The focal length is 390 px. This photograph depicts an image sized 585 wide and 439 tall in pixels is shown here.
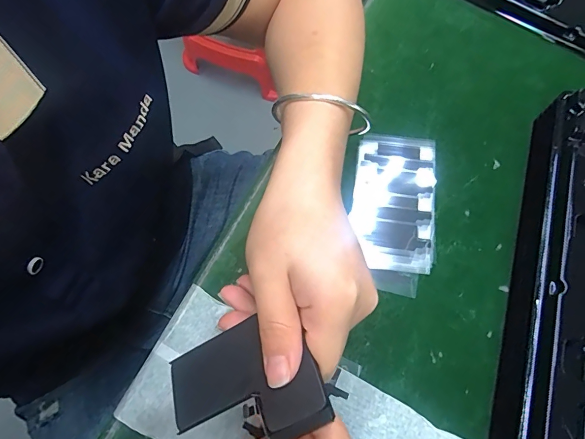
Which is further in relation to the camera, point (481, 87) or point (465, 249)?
point (481, 87)

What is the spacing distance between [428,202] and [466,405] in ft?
0.444

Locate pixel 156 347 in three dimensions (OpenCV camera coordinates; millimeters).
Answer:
(-90, 85, 255)

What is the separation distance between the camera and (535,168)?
0.948 ft

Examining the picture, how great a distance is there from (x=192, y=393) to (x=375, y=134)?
0.222 metres

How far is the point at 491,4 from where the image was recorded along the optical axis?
344 millimetres

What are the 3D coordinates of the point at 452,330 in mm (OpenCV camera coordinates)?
(106, 73, 255)

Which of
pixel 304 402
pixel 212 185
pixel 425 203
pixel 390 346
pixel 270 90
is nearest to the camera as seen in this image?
pixel 304 402

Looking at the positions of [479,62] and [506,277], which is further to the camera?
[479,62]

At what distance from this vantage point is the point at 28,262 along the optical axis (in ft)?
0.799

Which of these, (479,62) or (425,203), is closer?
(425,203)

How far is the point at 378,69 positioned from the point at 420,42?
0.156 ft

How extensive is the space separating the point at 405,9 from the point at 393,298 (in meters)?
0.266

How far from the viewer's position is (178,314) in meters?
0.261

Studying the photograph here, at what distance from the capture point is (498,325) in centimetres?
25.7

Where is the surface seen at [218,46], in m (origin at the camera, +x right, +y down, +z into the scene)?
(-0.207, -0.484, 1.077)

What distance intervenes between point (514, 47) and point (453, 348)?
0.261m

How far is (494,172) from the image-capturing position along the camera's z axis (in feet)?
0.966

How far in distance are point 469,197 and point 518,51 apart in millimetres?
150

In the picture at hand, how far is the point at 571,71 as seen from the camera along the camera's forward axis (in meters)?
0.321

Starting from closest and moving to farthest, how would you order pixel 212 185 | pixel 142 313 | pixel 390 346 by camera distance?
pixel 390 346 < pixel 142 313 < pixel 212 185

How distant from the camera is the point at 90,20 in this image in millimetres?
203

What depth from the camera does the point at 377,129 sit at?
0.307 metres
